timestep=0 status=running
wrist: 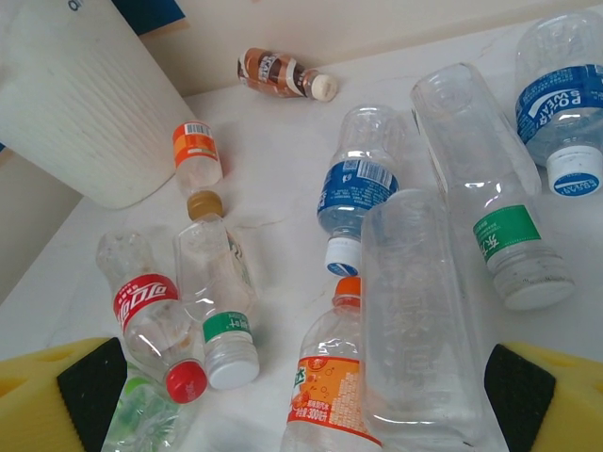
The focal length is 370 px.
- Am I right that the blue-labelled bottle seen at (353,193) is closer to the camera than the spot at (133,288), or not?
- Yes.
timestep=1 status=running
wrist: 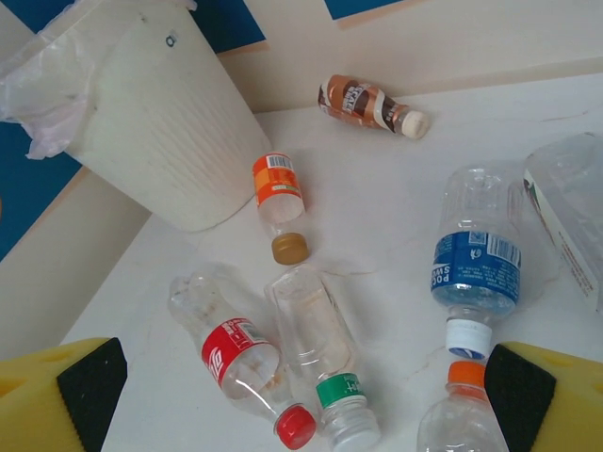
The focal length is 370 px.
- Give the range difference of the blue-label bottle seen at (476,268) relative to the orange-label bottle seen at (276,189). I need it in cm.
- About -18.1 centimetres.
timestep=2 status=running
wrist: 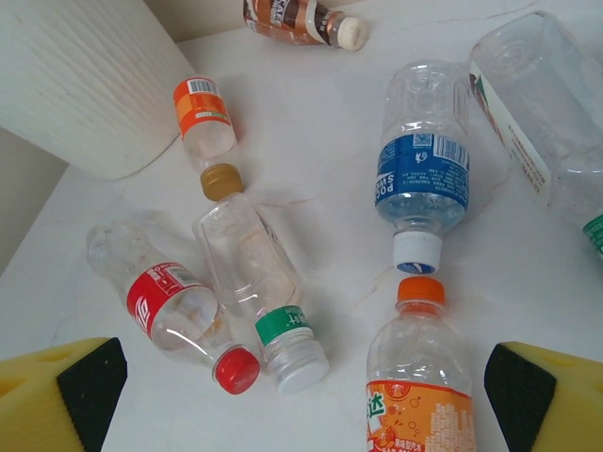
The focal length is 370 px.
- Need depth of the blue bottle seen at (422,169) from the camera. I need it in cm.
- About 24.1 centimetres.
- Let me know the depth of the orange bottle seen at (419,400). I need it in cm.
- About 19.2 centimetres.
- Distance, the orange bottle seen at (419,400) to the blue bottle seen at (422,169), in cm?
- About 13.8 centimetres.
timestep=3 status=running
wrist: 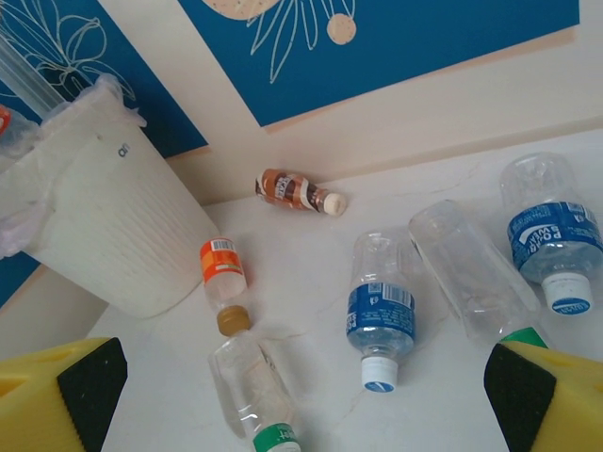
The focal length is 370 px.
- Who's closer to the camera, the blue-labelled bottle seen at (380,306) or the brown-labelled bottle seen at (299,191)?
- The blue-labelled bottle.
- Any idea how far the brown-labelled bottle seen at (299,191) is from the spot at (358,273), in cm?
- About 22.3 centimetres.
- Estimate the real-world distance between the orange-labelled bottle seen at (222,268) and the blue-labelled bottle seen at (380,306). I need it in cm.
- About 24.9 centimetres.
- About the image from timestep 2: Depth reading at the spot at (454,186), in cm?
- About 24.0 centimetres.
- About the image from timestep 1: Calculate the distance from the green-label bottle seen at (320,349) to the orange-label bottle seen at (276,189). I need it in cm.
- About 20.8 centimetres.
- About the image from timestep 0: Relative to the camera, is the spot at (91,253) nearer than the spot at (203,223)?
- No.
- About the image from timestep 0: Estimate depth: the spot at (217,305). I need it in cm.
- About 31.3 centimetres.
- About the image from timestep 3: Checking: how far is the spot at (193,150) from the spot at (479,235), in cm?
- About 53.0 centimetres.
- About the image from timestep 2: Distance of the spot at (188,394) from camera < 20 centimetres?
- No.
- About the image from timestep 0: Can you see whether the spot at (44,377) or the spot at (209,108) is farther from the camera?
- The spot at (209,108).
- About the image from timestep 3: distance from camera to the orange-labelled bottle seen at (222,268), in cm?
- About 50.7 centimetres.
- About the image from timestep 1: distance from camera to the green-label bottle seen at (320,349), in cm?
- About 31.2 centimetres.
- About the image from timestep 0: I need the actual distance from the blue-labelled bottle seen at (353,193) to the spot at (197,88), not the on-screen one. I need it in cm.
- About 52.5 centimetres.
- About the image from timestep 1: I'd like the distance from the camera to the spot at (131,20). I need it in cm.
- About 37.3 centimetres.
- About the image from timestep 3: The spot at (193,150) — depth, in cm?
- About 69.3 centimetres.
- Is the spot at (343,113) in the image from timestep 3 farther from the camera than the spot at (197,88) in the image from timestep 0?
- No.
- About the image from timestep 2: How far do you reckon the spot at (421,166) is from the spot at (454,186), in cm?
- About 2.5 centimetres.
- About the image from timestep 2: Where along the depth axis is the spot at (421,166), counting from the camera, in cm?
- About 24.2 centimetres.
